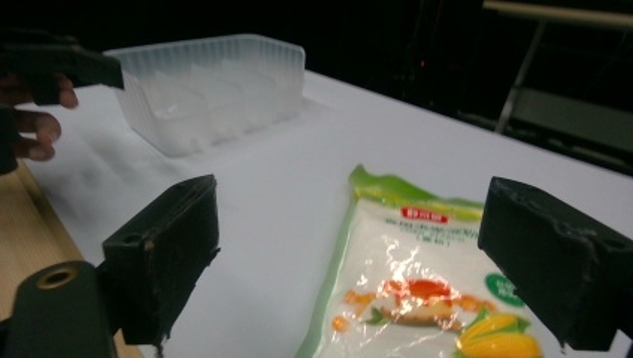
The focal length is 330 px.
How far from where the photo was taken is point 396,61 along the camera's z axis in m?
1.75

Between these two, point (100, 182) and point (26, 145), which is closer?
point (26, 145)

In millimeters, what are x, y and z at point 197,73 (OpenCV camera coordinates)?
(-172, -153, 471)

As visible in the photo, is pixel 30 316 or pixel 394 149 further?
pixel 394 149

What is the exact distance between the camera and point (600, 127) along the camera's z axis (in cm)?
138.6

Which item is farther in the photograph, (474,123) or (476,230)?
(474,123)

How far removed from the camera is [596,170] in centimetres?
40.6

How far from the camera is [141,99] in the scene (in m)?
0.33

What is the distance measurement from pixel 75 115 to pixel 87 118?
0.02 meters

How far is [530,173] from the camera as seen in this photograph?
0.39m

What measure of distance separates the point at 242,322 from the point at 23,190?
269mm

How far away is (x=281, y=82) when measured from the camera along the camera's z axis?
50.1 cm

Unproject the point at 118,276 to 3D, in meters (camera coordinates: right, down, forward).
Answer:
(-0.038, 0.019, 0.062)

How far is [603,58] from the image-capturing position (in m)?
1.35

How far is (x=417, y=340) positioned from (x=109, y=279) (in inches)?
6.52

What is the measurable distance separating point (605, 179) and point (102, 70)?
54.3cm

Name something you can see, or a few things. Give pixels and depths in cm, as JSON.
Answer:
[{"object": "packet", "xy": [418, 285], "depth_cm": 20.6}]

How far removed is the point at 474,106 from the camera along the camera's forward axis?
6.946 feet
